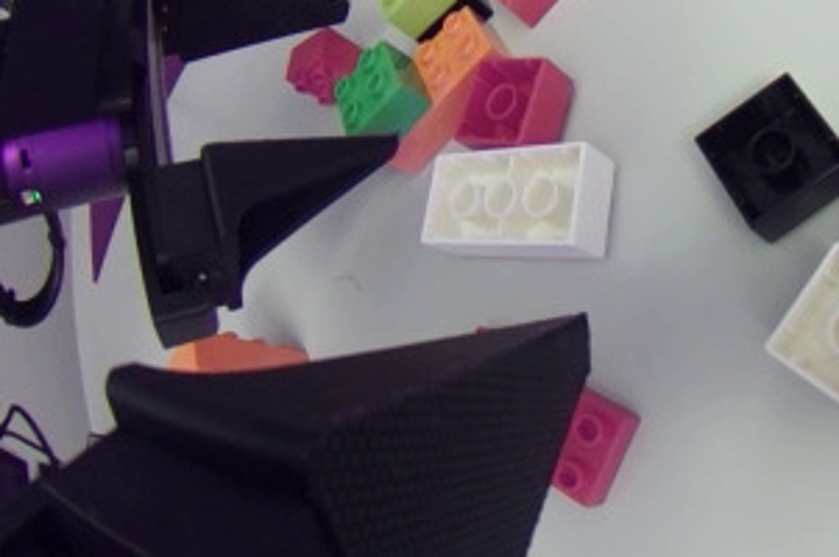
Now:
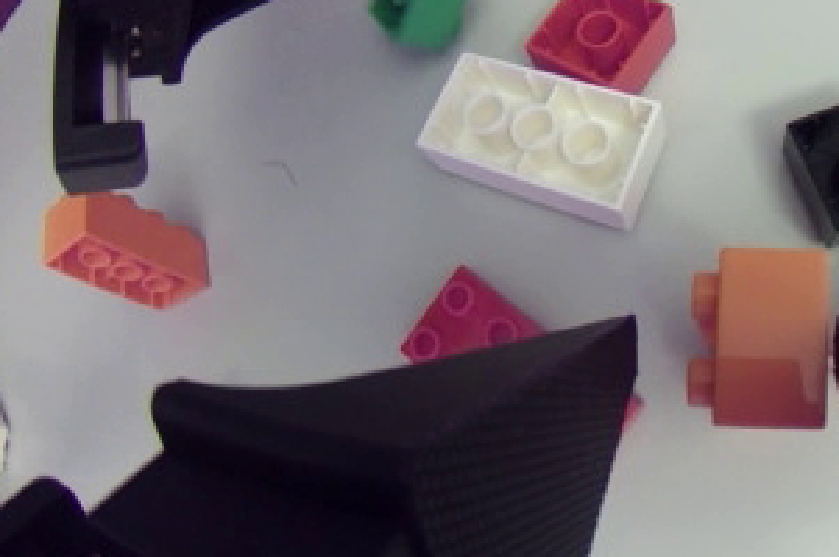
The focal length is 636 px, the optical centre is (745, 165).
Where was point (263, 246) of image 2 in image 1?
[347, 345]
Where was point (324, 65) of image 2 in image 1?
[363, 186]
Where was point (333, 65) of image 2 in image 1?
[369, 184]
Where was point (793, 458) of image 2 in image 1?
[772, 448]
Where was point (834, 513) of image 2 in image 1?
[821, 498]
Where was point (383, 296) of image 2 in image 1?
hidden
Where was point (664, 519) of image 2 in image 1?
[670, 518]
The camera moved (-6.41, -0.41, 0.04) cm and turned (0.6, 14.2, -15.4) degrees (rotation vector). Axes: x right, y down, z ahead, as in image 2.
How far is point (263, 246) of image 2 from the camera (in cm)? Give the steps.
In image 1: (347, 345)
Lens distortion: too large to triangulate
Depth: about 16.9 cm
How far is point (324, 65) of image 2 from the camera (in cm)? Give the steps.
In image 1: (363, 186)
Lens distortion: too large to triangulate
Depth: about 19.6 cm
